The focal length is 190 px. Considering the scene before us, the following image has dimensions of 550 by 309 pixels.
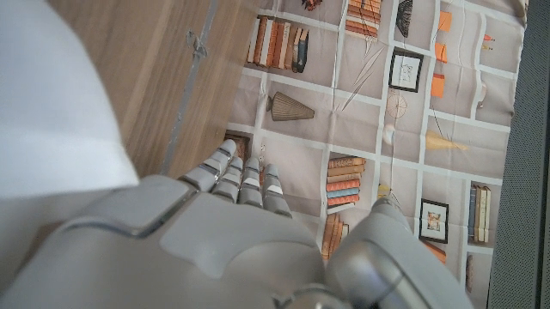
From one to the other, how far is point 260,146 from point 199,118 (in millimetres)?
220

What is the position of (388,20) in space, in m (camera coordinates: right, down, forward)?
(0.324, -0.386, 0.565)

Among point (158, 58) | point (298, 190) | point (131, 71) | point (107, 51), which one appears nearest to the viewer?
point (107, 51)

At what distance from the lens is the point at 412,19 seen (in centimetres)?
57.4

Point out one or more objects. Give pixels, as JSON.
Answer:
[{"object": "cloth", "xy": [51, 112]}]

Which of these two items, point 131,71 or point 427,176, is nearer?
point 131,71

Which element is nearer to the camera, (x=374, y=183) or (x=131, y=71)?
(x=131, y=71)

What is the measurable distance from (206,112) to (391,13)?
61.5cm

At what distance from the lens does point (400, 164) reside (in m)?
0.55

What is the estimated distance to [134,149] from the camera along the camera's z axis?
0.17 meters

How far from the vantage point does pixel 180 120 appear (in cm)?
23.5

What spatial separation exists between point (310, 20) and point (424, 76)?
37.2 centimetres

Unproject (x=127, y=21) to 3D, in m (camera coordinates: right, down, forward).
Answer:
(-0.101, -0.087, 0.127)

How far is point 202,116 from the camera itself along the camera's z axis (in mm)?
304

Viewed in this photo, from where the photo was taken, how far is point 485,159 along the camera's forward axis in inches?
23.10

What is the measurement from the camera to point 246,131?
0.50 meters

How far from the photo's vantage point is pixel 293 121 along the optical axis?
0.53m

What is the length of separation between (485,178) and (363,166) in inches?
15.60
